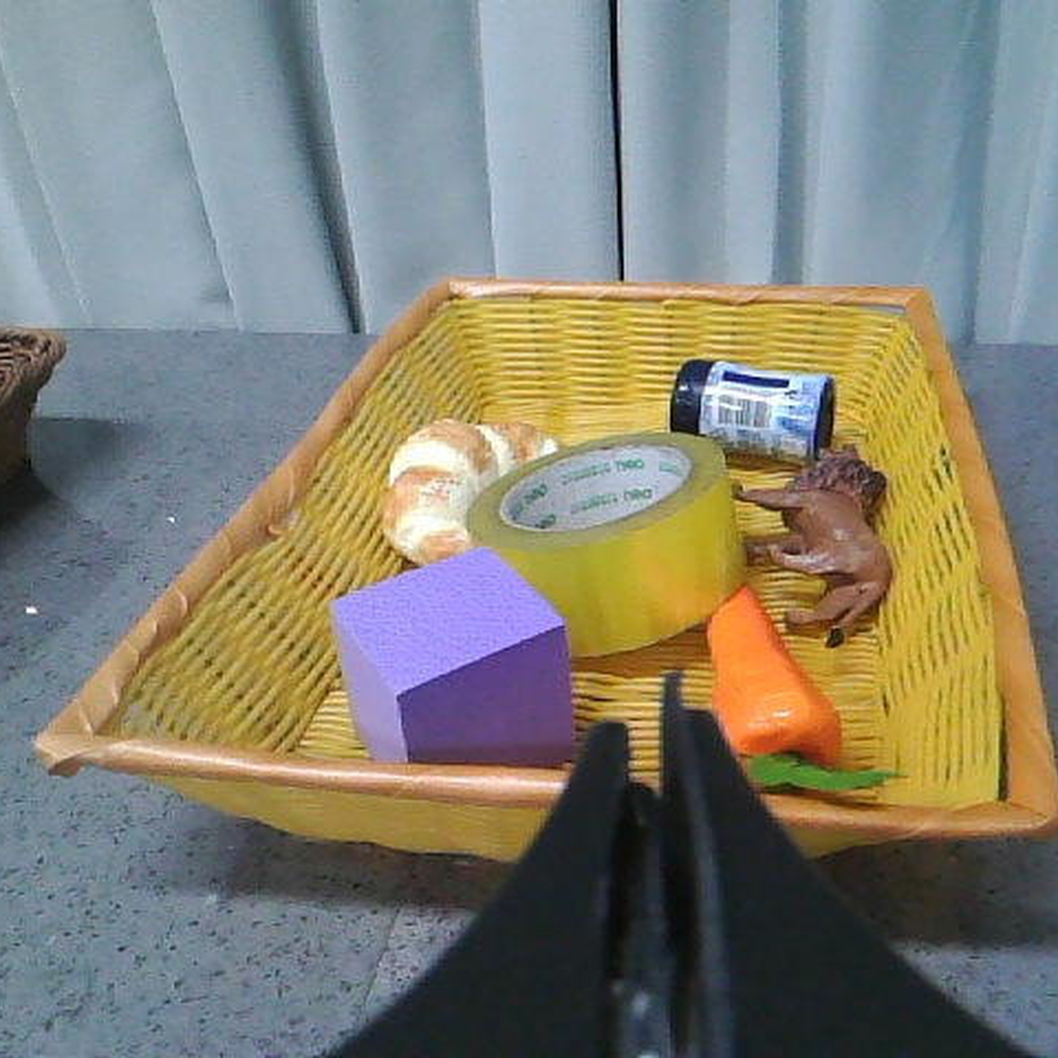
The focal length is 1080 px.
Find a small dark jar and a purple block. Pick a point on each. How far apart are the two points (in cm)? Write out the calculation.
Small dark jar: pixel (754, 411), depth ≈ 54.0 cm
Purple block: pixel (455, 655), depth ≈ 33.9 cm
Difference across the image ≈ 14.9 cm
Depth difference = 54.0 − 33.9 = 20.1 cm
Straight-line distance = √(difference across the image² + depth difference²) = √(14.9² + 20.1²) = 25.0 cm
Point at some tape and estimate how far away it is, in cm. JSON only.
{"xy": [609, 538], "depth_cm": 39.8}
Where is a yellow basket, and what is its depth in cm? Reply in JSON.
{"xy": [201, 629], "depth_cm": 38.3}
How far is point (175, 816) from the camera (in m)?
0.383
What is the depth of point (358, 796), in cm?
31.2
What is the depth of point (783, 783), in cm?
31.2
